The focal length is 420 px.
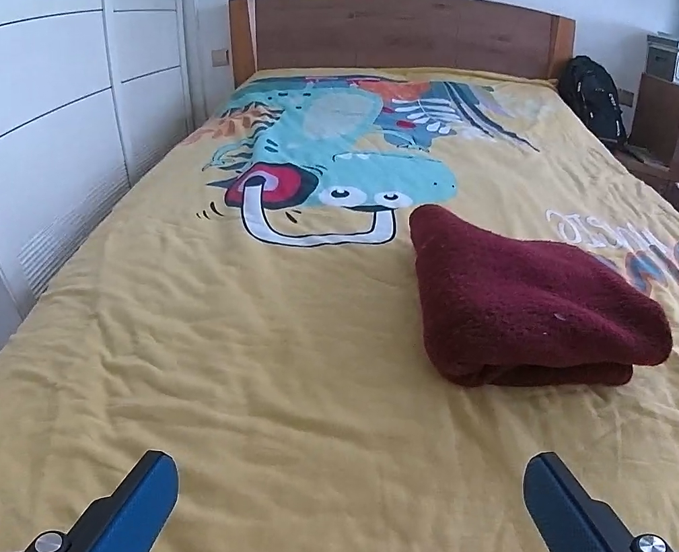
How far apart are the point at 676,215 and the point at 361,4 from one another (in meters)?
1.362

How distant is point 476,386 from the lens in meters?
0.330

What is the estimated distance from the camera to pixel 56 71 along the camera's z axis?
2.573ft

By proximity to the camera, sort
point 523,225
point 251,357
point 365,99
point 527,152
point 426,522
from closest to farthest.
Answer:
point 426,522, point 251,357, point 523,225, point 527,152, point 365,99

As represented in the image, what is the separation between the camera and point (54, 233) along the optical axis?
887 millimetres

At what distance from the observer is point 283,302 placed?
441 mm

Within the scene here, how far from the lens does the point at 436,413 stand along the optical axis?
31.3cm

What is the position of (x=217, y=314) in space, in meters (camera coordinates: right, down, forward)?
(-0.129, 0.039, 0.426)

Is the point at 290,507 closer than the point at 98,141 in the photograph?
Yes

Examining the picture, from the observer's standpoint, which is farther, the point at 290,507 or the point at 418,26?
the point at 418,26

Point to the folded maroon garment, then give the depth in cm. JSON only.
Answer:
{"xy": [530, 308], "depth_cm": 31.8}

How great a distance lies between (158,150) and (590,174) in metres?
1.442

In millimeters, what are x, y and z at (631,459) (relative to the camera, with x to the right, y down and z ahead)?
(251, 146, 262)

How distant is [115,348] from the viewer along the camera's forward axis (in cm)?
39.2

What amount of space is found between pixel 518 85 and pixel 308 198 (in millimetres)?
1262

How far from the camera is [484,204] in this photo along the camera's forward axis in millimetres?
658

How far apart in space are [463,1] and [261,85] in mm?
899

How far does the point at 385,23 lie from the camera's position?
4.801ft
